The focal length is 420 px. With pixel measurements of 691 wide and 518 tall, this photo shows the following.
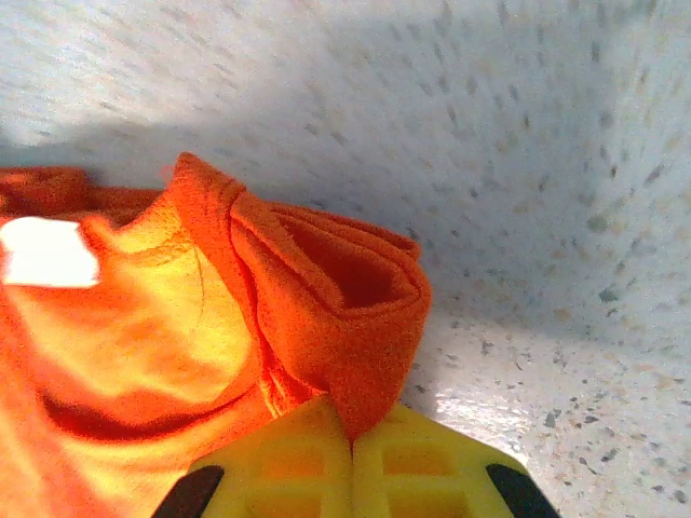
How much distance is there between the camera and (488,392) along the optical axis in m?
0.11

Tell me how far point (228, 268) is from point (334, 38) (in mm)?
64

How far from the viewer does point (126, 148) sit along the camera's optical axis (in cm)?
13.8

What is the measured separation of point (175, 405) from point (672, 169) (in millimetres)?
147

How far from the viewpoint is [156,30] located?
12.4cm

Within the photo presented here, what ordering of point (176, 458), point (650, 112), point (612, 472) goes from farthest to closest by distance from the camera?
1. point (176, 458)
2. point (612, 472)
3. point (650, 112)

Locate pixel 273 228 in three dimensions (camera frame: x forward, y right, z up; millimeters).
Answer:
(91, -16, 8)

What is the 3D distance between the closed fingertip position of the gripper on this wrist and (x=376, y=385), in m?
0.02

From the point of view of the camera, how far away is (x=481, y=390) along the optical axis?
0.12m

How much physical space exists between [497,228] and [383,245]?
2.9cm

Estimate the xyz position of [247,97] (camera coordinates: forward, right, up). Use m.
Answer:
(0.118, -0.028, 0.047)

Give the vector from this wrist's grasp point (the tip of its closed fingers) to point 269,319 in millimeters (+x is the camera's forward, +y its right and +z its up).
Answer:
(2, -19, 22)

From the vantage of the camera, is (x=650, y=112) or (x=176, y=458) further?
(x=176, y=458)

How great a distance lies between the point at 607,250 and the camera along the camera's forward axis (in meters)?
0.10

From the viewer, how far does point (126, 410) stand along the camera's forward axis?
141 millimetres

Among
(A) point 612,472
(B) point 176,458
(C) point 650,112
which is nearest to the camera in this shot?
(C) point 650,112

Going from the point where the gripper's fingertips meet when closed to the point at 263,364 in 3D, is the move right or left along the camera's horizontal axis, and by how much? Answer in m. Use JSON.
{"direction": "left", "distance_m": 0.023}

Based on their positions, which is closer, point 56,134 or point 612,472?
point 612,472

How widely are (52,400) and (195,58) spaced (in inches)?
5.16

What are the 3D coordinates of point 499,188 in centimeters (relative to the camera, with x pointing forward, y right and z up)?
(10.1, 3.7, 1.8)

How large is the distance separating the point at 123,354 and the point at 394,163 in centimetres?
10.4

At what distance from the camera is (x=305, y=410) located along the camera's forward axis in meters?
0.08

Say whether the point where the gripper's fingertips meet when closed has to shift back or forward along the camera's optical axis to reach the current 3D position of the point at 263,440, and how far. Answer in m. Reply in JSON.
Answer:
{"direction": "back", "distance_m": 0.022}

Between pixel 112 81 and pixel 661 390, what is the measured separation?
0.580 feet

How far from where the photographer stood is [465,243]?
107 millimetres

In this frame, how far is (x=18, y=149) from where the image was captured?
15.6cm
